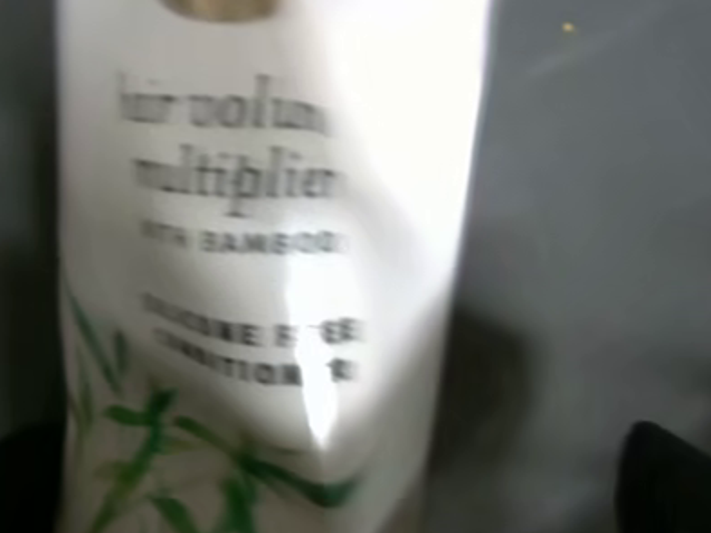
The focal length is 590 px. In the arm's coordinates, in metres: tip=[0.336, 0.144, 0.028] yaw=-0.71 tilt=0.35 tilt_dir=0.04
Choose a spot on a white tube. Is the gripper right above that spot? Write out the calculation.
White tube: pixel (270, 230)
Where the gripper would land: (320, 455)
Offset right in the image ≈ -0.010 m
Offset up in the image ≈ 0.040 m
Image right, in the arm's axes = (cos(yaw), sin(yaw)) = (cos(-0.71), sin(-0.71)) = (0.758, -0.652)
Image up, in the arm's axes = (-sin(yaw), cos(yaw)) = (0.652, 0.758)
Move = offset right * image right + offset up * image up = -0.010 * (0.758, -0.652) + 0.040 * (0.652, 0.758) = (0.019, 0.037) m
Goal = tip + move = (0.336, 0.144) + (0.019, 0.037) = (0.355, 0.181) m
Distance to move = sqrt(0.019^2 + 0.037^2) = 0.042 m
Lined up (within 0.02 m)? 0.042 >= 0.02, so no
